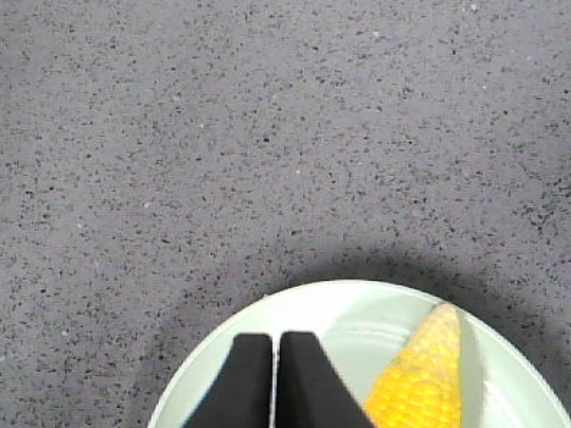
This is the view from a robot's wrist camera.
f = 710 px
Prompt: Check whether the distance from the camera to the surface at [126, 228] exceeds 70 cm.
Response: No

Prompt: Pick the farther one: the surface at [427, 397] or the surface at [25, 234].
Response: The surface at [25, 234]

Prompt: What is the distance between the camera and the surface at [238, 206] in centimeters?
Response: 37.7 cm

